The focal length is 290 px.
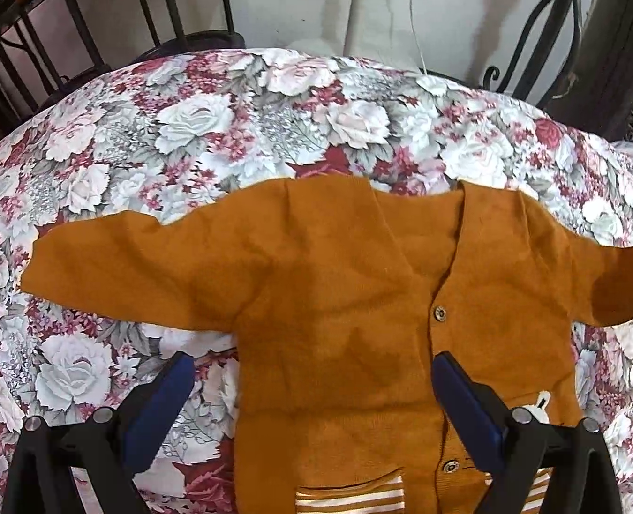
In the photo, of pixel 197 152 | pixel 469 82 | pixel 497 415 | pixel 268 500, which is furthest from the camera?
pixel 469 82

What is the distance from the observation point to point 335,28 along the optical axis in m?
0.602

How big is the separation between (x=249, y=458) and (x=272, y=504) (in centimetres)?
4.2

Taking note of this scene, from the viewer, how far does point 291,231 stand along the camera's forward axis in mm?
246

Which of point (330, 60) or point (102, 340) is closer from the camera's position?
point (102, 340)

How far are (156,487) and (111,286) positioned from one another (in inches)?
7.32

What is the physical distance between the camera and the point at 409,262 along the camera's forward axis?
240 mm

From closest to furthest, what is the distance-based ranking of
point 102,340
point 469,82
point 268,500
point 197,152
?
point 268,500
point 102,340
point 197,152
point 469,82

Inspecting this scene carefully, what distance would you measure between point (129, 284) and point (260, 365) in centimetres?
14.1

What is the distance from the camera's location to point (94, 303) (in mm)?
216

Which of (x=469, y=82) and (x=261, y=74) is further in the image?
(x=469, y=82)

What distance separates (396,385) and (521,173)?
297 millimetres

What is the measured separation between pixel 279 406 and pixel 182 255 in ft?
0.473

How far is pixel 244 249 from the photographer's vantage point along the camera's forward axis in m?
0.239

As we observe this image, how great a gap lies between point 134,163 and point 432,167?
33.2 centimetres

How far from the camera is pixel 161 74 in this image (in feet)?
0.998

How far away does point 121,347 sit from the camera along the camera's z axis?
0.209m

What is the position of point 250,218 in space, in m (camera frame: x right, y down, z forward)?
(-0.059, -0.034, 0.250)

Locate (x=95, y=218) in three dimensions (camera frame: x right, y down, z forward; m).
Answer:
(-0.242, -0.047, 0.247)

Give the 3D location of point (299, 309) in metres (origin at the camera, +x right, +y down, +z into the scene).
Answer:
(-0.013, 0.041, 0.222)

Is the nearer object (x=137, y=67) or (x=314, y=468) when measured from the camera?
(x=314, y=468)

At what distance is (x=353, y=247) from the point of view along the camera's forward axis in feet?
0.793

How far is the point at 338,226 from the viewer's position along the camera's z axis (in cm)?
24.8
